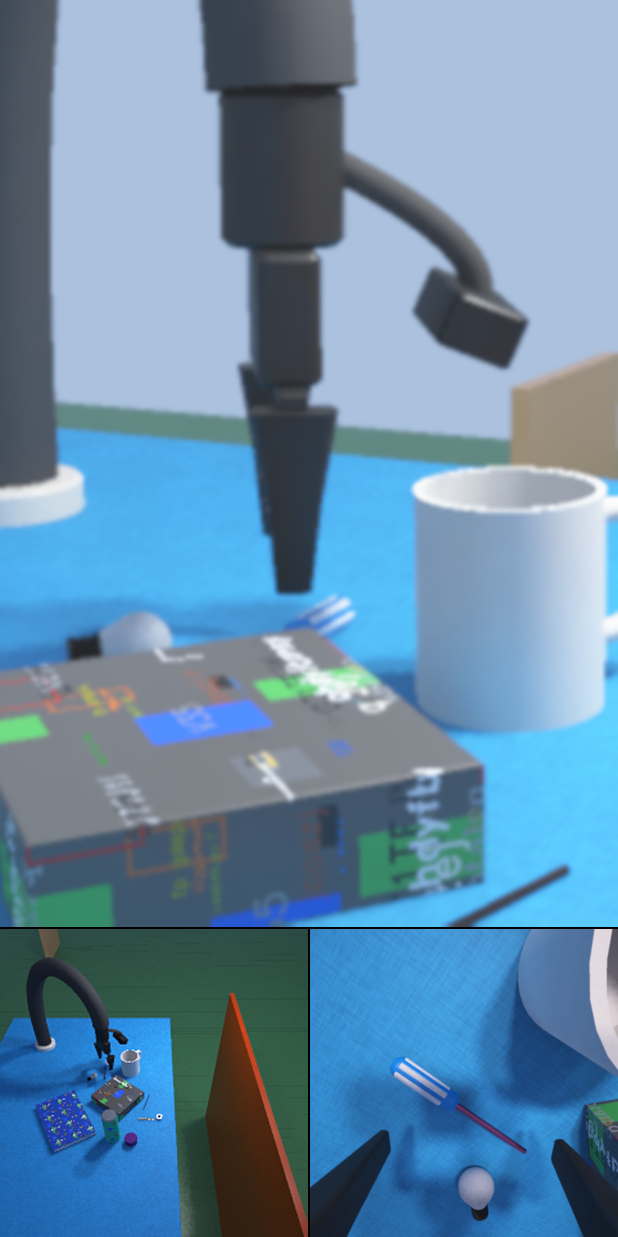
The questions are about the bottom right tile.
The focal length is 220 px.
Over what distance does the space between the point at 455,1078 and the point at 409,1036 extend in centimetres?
4.1

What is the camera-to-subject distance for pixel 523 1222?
0.199 meters

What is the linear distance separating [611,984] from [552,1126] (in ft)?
0.309

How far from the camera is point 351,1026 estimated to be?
0.139 m

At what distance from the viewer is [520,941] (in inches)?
4.49

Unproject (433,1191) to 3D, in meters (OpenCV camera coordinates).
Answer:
(-0.027, 0.096, 0.192)

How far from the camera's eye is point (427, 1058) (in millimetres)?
143

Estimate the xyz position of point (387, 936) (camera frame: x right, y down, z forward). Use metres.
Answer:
(-0.042, -0.079, 0.117)

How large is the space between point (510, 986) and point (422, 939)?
54 millimetres

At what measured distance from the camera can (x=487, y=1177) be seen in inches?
6.31

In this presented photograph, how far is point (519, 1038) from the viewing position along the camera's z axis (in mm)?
134

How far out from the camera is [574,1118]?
15.3 centimetres

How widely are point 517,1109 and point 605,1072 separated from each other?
60 millimetres

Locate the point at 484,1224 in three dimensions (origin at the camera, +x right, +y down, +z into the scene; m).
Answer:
(0.019, 0.133, 0.204)

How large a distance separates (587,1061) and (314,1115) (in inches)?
7.91

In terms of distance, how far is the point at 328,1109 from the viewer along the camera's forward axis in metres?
0.166

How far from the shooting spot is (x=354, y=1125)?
0.556 feet

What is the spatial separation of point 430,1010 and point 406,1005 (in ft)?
0.049
